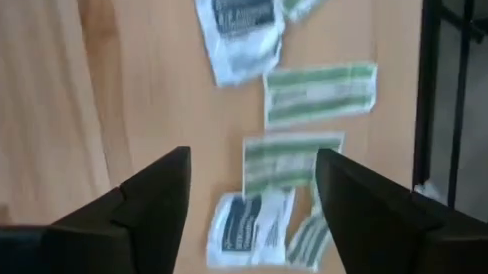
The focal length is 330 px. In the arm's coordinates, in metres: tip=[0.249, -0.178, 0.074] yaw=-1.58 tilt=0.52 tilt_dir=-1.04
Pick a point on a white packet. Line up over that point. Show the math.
White packet: pixel (240, 15)
Going straight down, the gripper lands at: (189, 136)
Offset right in the image ≈ 0.026 m
Offset up in the image ≈ 0.064 m
Image right, in the arm's axes = (cos(yaw), sin(yaw)) = (cos(-1.58), sin(-1.58)) = (-0.009, -1.000)
Image up, in the arm's axes = (-sin(yaw), cos(yaw)) = (1.000, -0.009)
Move = offset right × image right + offset up × image up = 0.026 × (-0.009, -1.000) + 0.064 × (1.000, -0.009) = (0.064, -0.027) m
Target = tip + move = (0.249, -0.178) + (0.064, -0.027) = (0.313, -0.205) m
Length of the move = √(0.064² + (-0.027)²) = 0.069 m
Lined up before moving (within 0.02 m)? 0.069 ≥ 0.02, so no
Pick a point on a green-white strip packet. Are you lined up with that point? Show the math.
Green-white strip packet: pixel (311, 94)
Going straight down, the gripper lands at: (189, 136)
Offset right in the image ≈ 0.080 m
Offset up in the image ≈ 0.021 m
Image right, in the arm's axes = (cos(yaw), sin(yaw)) = (cos(-1.58), sin(-1.58)) = (-0.009, -1.000)
Image up, in the arm's axes = (-sin(yaw), cos(yaw)) = (1.000, -0.009)
Move = offset right × image right + offset up × image up = 0.080 × (-0.009, -1.000) + 0.021 × (1.000, -0.009) = (0.020, -0.080) m
Target = tip + move = (0.249, -0.178) + (0.020, -0.080) = (0.269, -0.258) m
Length of the move = √(0.020² + (-0.080)²) = 0.082 m
Lined up (within 0.02 m)? 0.082 ≥ 0.02, so no
